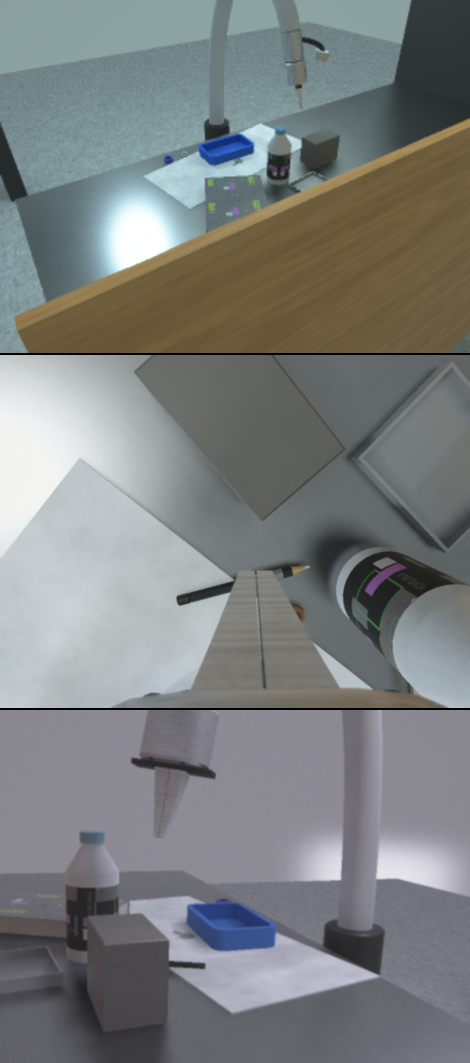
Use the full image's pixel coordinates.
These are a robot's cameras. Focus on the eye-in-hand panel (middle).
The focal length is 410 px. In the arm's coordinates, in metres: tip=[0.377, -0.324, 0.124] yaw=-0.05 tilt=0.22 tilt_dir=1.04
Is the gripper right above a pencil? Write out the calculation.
Pencil: pixel (228, 586)
Where the gripper would land: (225, 515)
Error right in the picture ≈ 0.001 m
Error up in the picture ≈ -0.050 m
Picture right, in the arm's axes = (cos(yaw), sin(yaw)) = (cos(-0.05), sin(-0.05)) = (0.999, -0.050)
Picture up, in the arm's axes = (-sin(yaw), cos(yaw)) = (0.050, 0.999)
Move = error right × picture right + error up × picture up = 0.001 × (0.999, -0.050) + (-0.050) × (0.050, 0.999) = (-0.002, -0.050) m
Goal = tip + move = (0.377, -0.324) + (-0.002, -0.050) = (0.375, -0.374) m
Length of the move = √((-0.002)² + (-0.050)²) = 0.050 m
Lined up (within 0.02 m)? 0.050 ≥ 0.02, so no
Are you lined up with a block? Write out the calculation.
Block: pixel (244, 422)
Where the gripper would land: (225, 515)
Error right in the picture ≈ 0.006 m
Error up in the picture ≈ 0.058 m
Picture right, in the arm's axes = (cos(yaw), sin(yaw)) = (cos(-0.05), sin(-0.05)) = (0.999, -0.050)
Picture up, in the arm's axes = (-sin(yaw), cos(yaw)) = (0.050, 0.999)
Move = error right × picture right + error up × picture up = 0.006 × (0.999, -0.050) + 0.058 × (0.050, 0.999) = (0.009, 0.058) m
Goal = tip + move = (0.377, -0.324) + (0.009, 0.058) = (0.386, -0.266) m
Length of the move = √(0.009² + 0.058²) = 0.059 m
Lined up (within 0.02 m)? 0.059 ≥ 0.02, so no
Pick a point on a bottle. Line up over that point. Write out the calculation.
Bottle: pixel (412, 620)
Where the gripper would land: (225, 515)
Error right in the picture ≈ 0.088 m
Error up in the picture ≈ -0.043 m
Picture right, in the arm's axes = (cos(yaw), sin(yaw)) = (cos(-0.05), sin(-0.05)) = (0.999, -0.050)
Picture up, in the arm's axes = (-sin(yaw), cos(yaw)) = (0.050, 0.999)
Move = error right × picture right + error up × picture up = 0.088 × (0.999, -0.050) + (-0.043) × (0.050, 0.999) = (0.086, -0.047) m
Goal = tip + move = (0.377, -0.324) + (0.086, -0.047) = (0.463, -0.371) m
Length of the move = √(0.086² + (-0.047)²) = 0.098 m
Lined up already (within 0.02 m)? 0.098 ≥ 0.02, so no
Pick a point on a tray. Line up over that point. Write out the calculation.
Tray: pixel (427, 457)
Where the gripper would land: (225, 515)
Error right in the picture ≈ 0.147 m
Error up in the picture ≈ 0.037 m
Picture right, in the arm's axes = (cos(yaw), sin(yaw)) = (cos(-0.05), sin(-0.05)) = (0.999, -0.050)
Picture up, in the arm's axes = (-sin(yaw), cos(yaw)) = (0.050, 0.999)
Move = error right × picture right + error up × picture up = 0.147 × (0.999, -0.050) + 0.037 × (0.050, 0.999) = (0.149, 0.030) m
Goal = tip + move = (0.377, -0.324) + (0.149, 0.030) = (0.526, -0.294) m
Length of the move = √(0.149² + 0.030²) = 0.152 m
Lined up already (within 0.02 m)? 0.152 ≥ 0.02, so no
